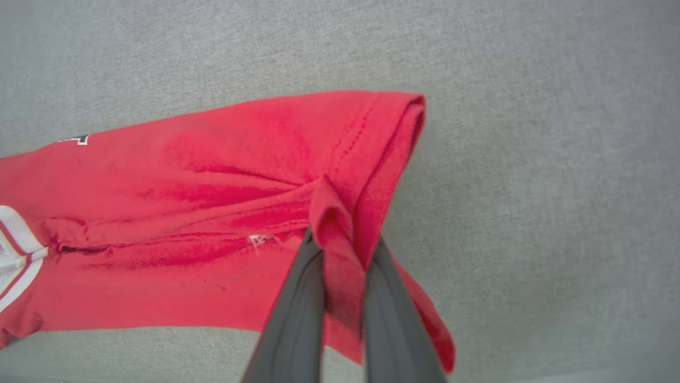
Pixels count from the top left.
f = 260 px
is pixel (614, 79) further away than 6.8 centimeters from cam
yes
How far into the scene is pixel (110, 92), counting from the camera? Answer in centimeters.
around 21 centimeters
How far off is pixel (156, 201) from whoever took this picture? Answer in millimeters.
around 178 millimeters
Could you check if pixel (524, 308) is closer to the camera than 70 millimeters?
no
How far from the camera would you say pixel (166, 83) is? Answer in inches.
around 8 inches
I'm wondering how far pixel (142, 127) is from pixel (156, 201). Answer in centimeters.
around 6 centimeters
